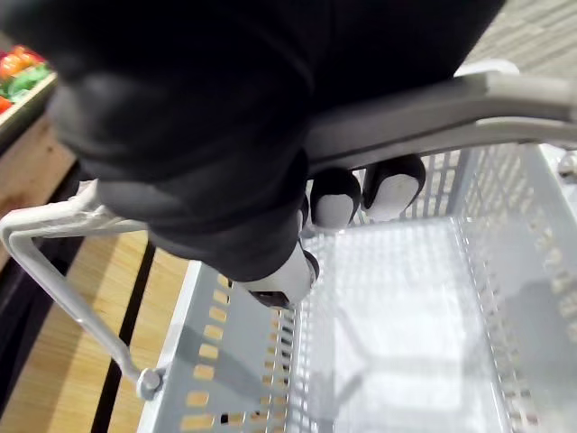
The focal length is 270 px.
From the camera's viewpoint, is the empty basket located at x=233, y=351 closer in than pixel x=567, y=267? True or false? False.
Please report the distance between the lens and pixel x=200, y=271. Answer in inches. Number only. 9.1
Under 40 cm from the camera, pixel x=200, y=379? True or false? True.
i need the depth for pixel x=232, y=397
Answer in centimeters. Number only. 23.0
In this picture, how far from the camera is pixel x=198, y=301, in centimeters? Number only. 22.2
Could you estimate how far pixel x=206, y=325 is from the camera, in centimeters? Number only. 22.4
